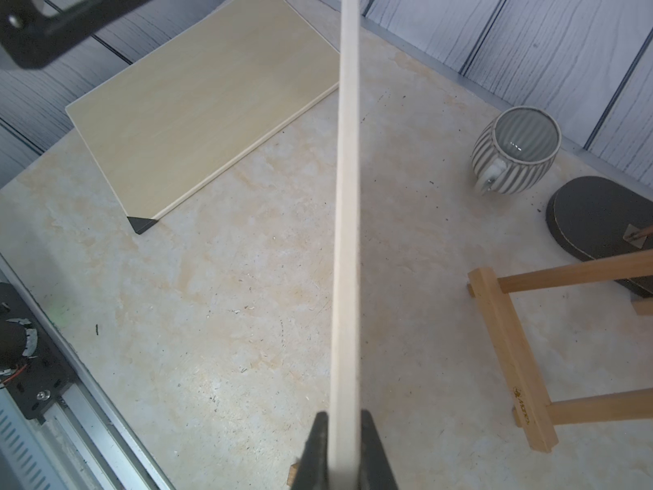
Can you tell how far the striped mug is from the camera?
Around 14.2 inches.
Length of the straight line joining point <52, 344> and point <237, 97>?
My estimate is 17.6 inches.
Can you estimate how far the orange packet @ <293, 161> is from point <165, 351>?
I can't tell, because I don't see any orange packet.
Where along the depth axis is point <129, 434>, counting from the camera?
That's 14.2 inches.
